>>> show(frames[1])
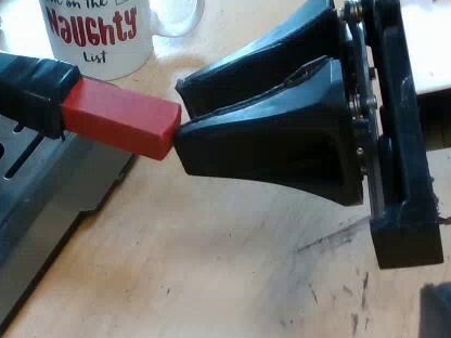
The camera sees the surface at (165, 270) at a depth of 394 millimetres.
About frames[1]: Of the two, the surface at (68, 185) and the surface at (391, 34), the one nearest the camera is the surface at (391, 34).
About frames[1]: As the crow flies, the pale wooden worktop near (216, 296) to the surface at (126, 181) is 108 millimetres.
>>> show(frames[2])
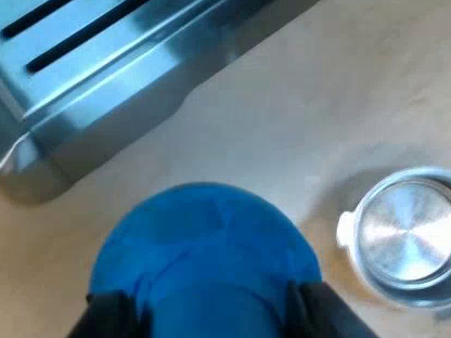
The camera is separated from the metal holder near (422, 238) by 289 millimetres.
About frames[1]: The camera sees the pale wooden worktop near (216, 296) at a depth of 382 millimetres.
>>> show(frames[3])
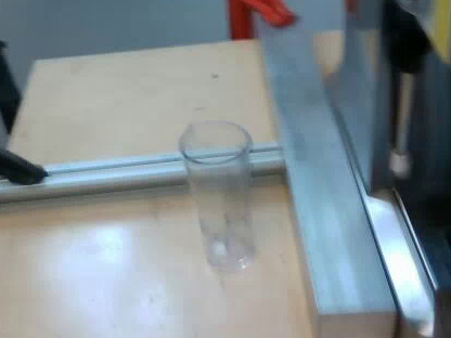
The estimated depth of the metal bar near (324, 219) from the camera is 501 millimetres.
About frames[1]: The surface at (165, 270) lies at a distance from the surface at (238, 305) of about 50 millimetres.
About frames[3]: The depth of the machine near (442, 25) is 325 millimetres.
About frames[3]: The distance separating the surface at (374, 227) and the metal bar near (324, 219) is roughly 36 millimetres.
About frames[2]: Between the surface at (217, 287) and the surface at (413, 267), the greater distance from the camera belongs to the surface at (413, 267).
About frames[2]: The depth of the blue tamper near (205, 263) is 120 millimetres.
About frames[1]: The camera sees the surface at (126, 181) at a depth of 442 millimetres.
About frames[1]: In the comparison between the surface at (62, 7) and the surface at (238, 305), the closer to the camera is the surface at (238, 305).
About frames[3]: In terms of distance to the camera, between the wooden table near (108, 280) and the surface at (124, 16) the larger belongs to the surface at (124, 16).
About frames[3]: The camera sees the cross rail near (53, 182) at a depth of 600 millimetres.
